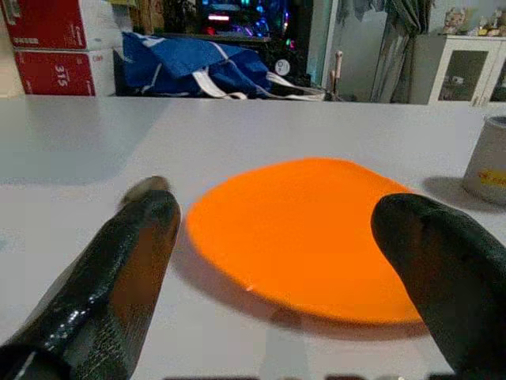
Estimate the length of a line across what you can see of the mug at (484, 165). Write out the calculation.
True span ≈ 8.4 cm
Opposite edges: (484, 123), (484, 200)
Span in the image = 200 - 123 = 77 px
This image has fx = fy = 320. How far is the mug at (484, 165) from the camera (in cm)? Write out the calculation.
Distance from the camera = focal length * true span / span in the image = 320 * 8.4 / 77 = 34.9 cm
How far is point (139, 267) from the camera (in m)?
0.070
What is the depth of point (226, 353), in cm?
16.9
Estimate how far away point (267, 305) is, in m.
0.198
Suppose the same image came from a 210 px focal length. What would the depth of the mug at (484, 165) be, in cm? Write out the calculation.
Distance from the camera = focal length * true span / span in the image = 210 * 8.4 / 77 = 22.9 cm
